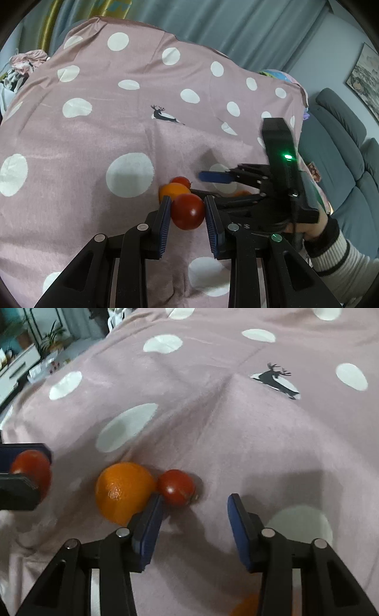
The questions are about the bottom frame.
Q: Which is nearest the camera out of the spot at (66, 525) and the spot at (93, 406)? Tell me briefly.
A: The spot at (66, 525) is closer to the camera.
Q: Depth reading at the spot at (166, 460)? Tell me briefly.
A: I'd estimate 15.0 centimetres.
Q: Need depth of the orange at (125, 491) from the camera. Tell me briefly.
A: Roughly 10.9 centimetres from the viewpoint.
